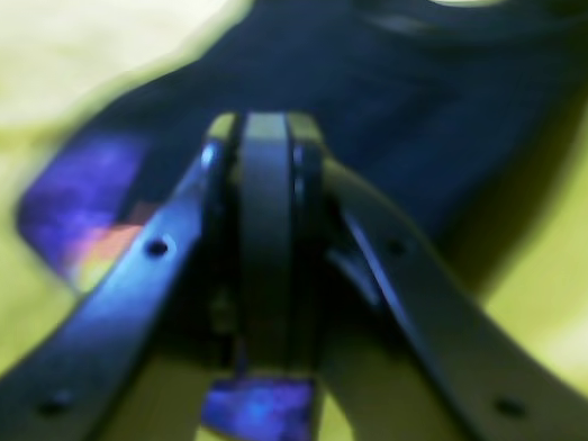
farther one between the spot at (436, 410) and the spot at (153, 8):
the spot at (153, 8)
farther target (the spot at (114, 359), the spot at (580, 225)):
the spot at (580, 225)
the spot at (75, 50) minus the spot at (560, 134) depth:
0.16m
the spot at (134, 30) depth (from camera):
0.39m
